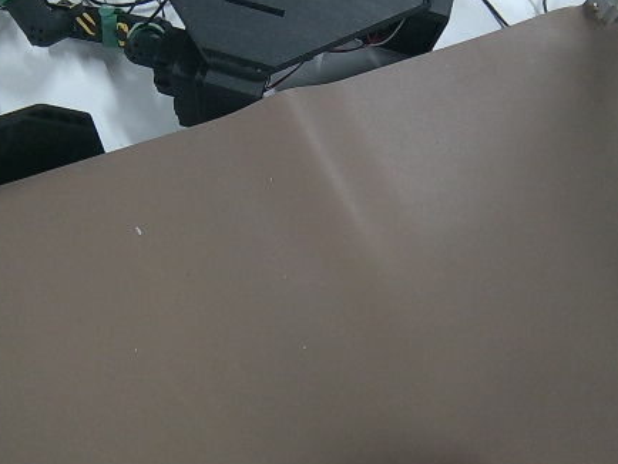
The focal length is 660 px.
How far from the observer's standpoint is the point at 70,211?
0.51 meters

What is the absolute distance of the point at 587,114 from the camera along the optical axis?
23.58 inches

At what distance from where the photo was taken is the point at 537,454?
0.48 metres

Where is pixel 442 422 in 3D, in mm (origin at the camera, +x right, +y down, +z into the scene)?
(97, 139, 481)

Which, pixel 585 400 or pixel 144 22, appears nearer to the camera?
pixel 585 400

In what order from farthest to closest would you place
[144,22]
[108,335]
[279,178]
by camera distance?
[144,22] → [279,178] → [108,335]

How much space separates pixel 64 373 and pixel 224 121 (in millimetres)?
237

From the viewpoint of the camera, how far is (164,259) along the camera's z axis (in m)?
0.51

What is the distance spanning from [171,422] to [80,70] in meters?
0.40

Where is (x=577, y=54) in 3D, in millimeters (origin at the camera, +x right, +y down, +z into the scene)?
(247, -163, 623)

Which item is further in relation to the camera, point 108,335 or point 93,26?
point 93,26

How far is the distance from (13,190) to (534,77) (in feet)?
1.50

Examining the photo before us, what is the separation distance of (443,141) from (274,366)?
24.2 centimetres

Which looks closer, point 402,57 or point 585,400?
point 585,400

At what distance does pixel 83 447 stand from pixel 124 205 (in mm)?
185

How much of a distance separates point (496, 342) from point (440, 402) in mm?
66

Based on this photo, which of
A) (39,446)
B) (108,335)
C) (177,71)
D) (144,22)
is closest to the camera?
(39,446)

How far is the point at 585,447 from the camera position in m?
0.48

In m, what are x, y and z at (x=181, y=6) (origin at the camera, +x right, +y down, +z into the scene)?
(-0.110, -0.194, 0.578)

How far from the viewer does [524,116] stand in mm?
592

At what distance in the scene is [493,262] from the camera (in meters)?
0.54

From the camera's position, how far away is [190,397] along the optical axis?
1.538 ft

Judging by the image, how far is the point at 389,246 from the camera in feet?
1.74
